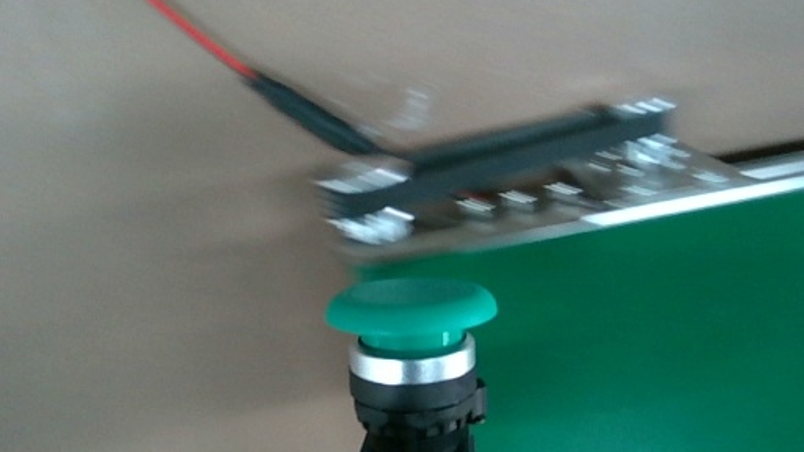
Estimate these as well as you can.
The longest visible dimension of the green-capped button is 3.7 cm.
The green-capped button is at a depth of 12.9 cm.
